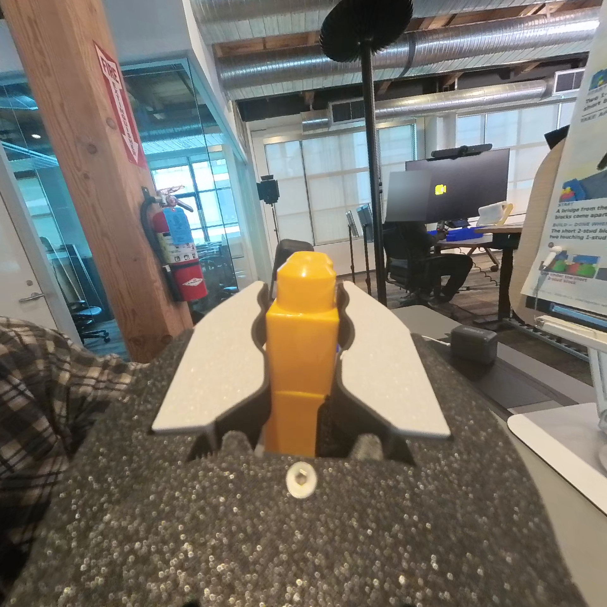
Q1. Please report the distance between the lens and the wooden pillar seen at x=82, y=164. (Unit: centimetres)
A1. That's 72.6 cm.

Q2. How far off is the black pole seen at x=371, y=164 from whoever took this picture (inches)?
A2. 51.2 in, roughly.

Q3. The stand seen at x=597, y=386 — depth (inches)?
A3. 12.6 in.

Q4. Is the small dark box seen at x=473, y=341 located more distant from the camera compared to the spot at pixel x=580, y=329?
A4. yes

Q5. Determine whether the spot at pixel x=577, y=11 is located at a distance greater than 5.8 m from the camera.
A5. no

